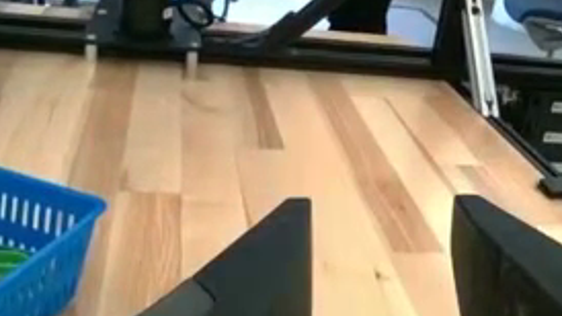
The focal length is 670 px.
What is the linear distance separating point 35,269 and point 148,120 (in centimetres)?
29.4

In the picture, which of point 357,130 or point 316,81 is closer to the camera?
point 357,130

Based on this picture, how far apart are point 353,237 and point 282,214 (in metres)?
0.372

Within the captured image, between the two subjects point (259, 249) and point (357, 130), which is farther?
point (357, 130)

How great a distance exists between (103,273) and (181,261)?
0.151ft

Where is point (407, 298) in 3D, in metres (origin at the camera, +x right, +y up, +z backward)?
(0.078, -0.085, -0.408)

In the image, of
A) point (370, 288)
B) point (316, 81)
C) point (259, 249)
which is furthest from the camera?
point (316, 81)

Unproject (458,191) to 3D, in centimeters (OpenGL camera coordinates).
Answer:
(14.8, -2.8, -54.5)

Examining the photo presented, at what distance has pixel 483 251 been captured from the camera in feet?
0.295

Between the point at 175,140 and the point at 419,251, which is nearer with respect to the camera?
the point at 419,251

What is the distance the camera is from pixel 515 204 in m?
0.537

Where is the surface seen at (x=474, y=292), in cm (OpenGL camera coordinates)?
(2.8, -1.9, -9.4)

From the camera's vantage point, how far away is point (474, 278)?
0.093 meters

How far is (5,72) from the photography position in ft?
2.165

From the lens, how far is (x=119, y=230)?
1.439ft

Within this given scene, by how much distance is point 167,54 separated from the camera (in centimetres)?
74.2

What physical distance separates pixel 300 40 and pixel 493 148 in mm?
279

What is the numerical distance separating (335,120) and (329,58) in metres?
0.154

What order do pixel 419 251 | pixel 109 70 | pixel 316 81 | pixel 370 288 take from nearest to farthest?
1. pixel 370 288
2. pixel 419 251
3. pixel 109 70
4. pixel 316 81

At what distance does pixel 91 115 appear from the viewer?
1.951ft

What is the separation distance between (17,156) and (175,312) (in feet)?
1.571

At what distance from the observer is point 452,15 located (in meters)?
0.777

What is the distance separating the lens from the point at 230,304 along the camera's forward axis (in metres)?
0.070
